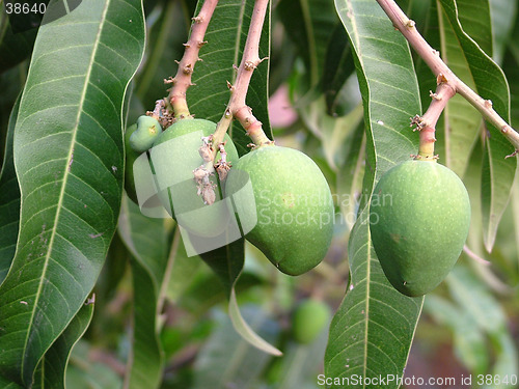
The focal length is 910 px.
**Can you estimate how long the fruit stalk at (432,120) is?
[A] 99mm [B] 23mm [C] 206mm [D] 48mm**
[D]

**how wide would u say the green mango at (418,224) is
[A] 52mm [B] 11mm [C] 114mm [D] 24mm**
[A]

